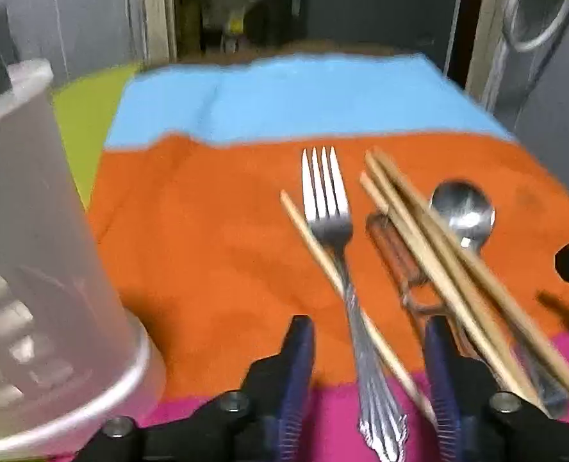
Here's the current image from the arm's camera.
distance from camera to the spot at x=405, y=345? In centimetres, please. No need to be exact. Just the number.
16
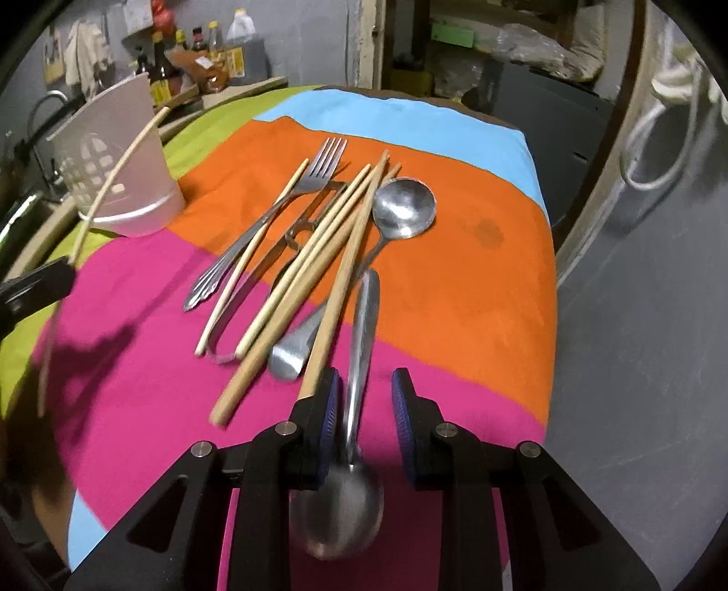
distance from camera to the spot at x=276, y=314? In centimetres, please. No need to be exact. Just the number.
13
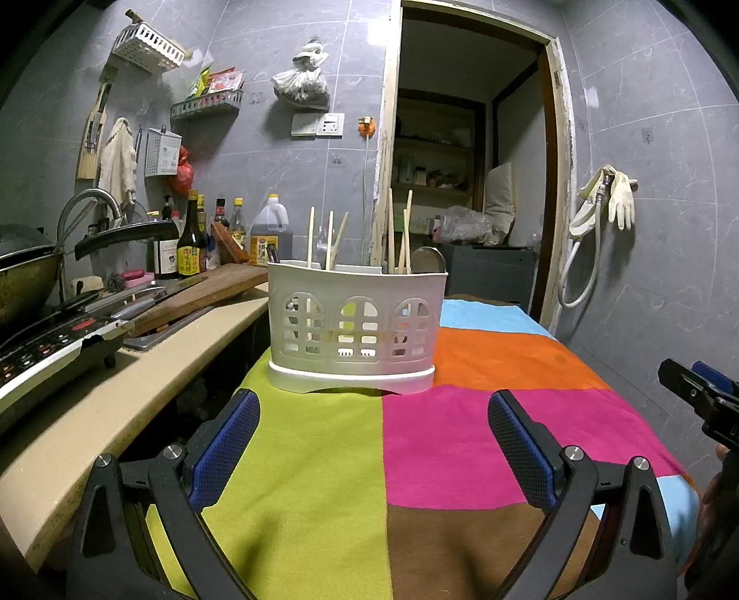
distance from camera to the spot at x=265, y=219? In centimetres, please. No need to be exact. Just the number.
80
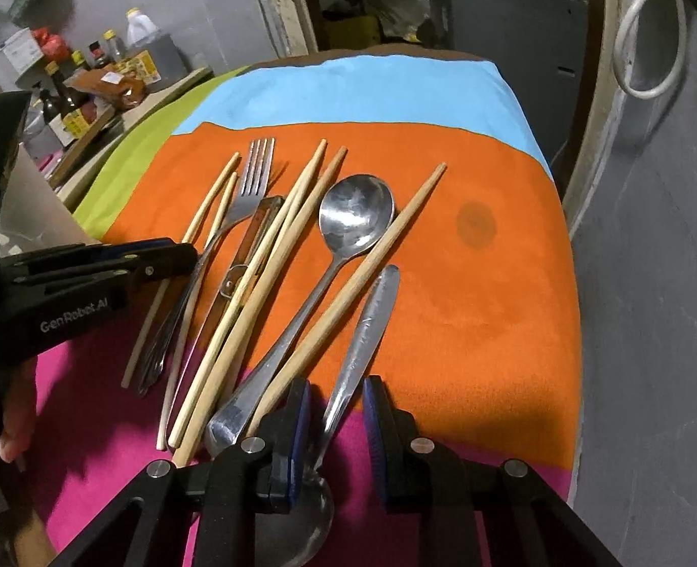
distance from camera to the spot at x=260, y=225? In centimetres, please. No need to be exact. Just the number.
17
